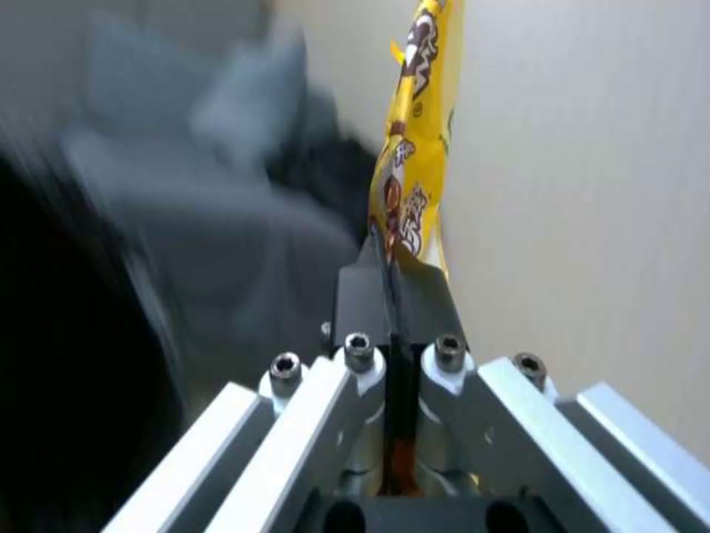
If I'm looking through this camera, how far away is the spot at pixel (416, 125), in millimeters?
135 millimeters from the camera.
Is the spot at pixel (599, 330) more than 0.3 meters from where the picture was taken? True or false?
true
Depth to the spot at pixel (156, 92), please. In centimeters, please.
It's 147.0 centimeters away.
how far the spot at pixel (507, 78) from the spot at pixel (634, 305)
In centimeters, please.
I'd say 43.4 centimeters.
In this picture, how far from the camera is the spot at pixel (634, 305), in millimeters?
595 millimeters, roughly.
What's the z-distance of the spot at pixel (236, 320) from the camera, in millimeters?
It's roughly 636 millimeters from the lens.
